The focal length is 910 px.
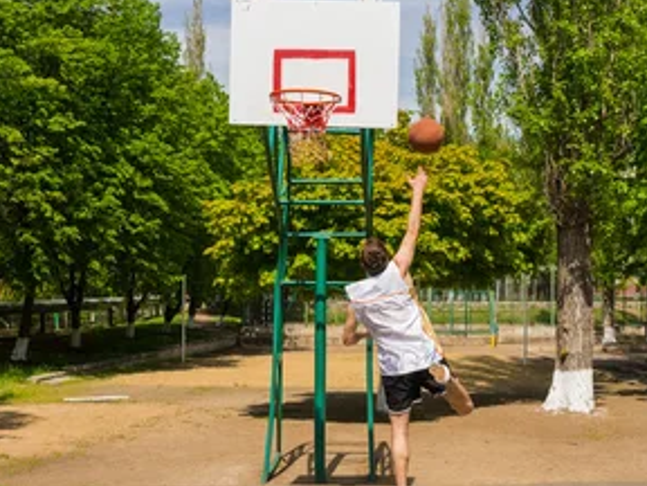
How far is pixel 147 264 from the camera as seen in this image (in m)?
33.0

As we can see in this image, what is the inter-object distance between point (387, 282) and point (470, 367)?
25.9m

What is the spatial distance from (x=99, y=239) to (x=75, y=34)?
6500 millimetres

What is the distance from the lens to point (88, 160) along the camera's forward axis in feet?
98.0

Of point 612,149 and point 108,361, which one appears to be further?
point 108,361

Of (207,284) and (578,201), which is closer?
(578,201)

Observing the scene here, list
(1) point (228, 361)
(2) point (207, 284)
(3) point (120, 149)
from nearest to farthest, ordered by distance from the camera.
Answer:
(3) point (120, 149)
(1) point (228, 361)
(2) point (207, 284)

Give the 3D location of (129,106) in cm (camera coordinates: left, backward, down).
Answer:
(659, -3295, -463)

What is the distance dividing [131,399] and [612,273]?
73.7 ft

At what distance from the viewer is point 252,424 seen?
57.8 feet

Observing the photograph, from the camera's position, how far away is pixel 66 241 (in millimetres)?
28964

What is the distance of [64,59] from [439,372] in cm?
2490

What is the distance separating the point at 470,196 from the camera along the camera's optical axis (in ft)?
59.9

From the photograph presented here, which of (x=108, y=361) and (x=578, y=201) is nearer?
(x=578, y=201)

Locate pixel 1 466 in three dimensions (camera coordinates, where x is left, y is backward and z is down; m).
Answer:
(4.47, -13.21, 3.15)

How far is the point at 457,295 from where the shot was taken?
53933 mm

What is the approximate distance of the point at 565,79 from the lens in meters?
18.3

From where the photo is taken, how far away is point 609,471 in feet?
38.8

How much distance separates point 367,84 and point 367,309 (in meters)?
5.02

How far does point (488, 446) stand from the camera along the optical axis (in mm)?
14198

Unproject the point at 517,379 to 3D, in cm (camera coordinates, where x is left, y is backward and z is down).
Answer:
(-604, -2772, 423)

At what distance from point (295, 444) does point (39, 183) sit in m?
16.4

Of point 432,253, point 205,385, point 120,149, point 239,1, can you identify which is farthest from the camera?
point 120,149
